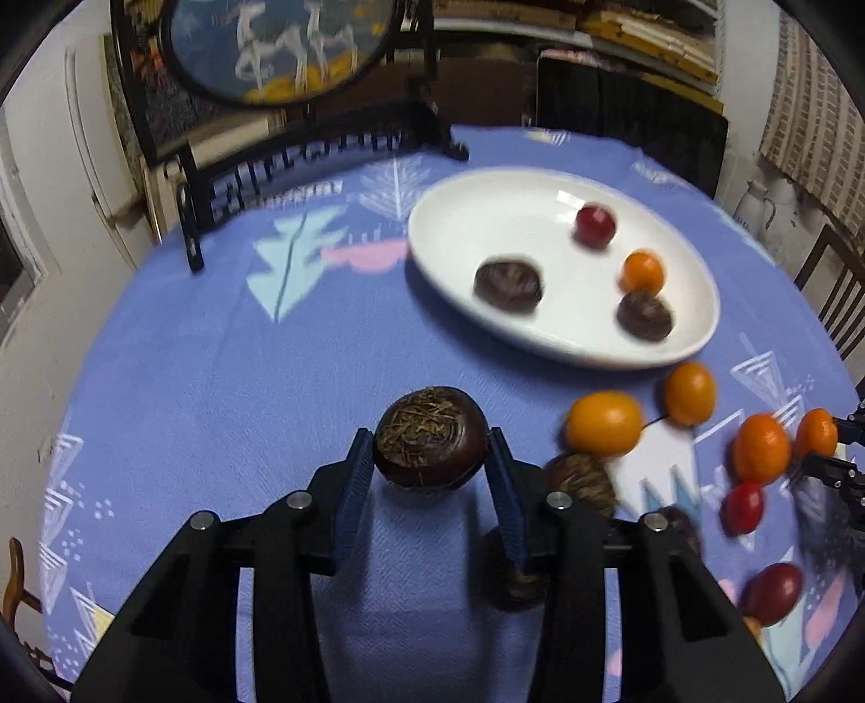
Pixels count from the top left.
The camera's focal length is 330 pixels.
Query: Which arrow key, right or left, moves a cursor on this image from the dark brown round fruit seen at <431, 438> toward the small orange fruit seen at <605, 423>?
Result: right
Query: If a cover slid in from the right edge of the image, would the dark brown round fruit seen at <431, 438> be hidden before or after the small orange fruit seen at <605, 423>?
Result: after
